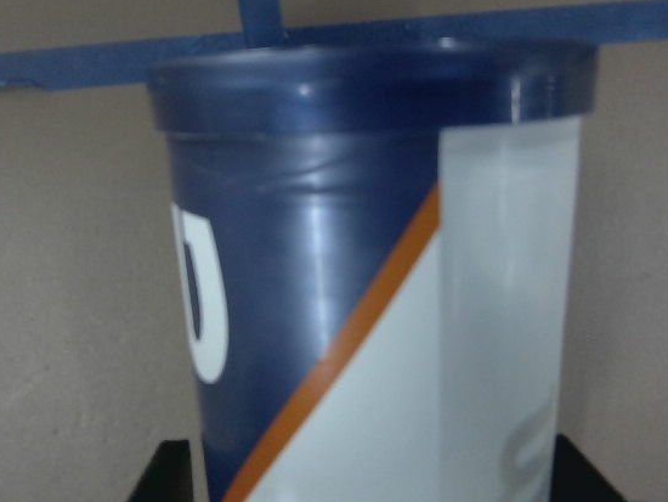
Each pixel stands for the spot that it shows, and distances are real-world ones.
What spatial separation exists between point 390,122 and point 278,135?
0.062ft

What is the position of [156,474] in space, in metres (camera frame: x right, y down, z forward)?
(-0.040, 0.050, 0.126)

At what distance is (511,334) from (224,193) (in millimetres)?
63

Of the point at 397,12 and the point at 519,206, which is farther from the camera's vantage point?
the point at 397,12

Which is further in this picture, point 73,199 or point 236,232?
point 73,199

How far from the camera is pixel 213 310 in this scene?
10.9cm

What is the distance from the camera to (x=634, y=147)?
0.15 meters

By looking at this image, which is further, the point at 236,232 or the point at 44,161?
the point at 44,161

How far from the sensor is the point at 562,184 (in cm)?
12.5

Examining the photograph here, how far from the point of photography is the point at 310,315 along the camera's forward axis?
98 mm

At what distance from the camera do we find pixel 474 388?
0.362 ft

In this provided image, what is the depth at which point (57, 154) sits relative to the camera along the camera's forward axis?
0.14m

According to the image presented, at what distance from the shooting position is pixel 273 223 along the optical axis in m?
0.10

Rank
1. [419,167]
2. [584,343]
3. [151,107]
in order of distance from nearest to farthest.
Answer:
[419,167], [151,107], [584,343]

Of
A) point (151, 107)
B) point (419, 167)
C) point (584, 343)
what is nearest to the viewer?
point (419, 167)

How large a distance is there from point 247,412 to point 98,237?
69mm

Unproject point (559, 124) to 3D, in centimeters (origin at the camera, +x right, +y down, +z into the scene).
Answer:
(4.8, -2.7, 12.1)

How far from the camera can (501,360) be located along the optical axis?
0.372 feet

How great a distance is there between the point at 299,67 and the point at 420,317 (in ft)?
0.16

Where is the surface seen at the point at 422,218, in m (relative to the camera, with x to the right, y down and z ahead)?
(0.015, -0.006, 0.099)

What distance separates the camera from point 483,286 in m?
0.11

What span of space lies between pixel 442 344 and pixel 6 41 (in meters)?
0.12

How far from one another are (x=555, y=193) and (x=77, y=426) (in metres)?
0.14
